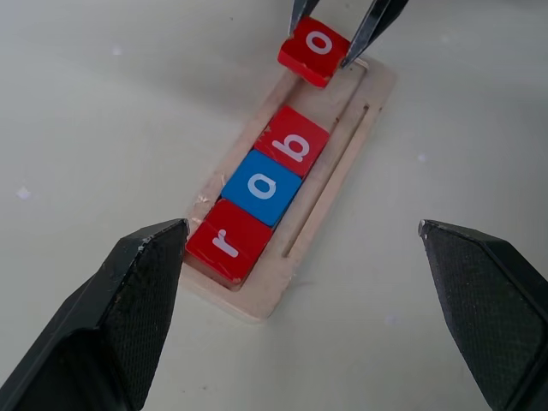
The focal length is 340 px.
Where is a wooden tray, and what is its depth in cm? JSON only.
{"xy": [347, 107], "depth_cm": 19.5}
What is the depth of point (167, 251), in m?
0.085
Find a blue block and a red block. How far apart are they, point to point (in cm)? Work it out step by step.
Blue block: at (261, 187), depth ≈ 16.9 cm
Red block: at (292, 140), depth ≈ 17.8 cm
Difference in the image plane ≈ 3.0 cm
Depth difference = 17.8 − 16.9 = 0.9 cm
Straight-line distance = √(difference in the image plane² + depth difference²) = √(3.0² + 0.9²) = 3.1 cm
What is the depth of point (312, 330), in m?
0.158
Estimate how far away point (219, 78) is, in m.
0.194
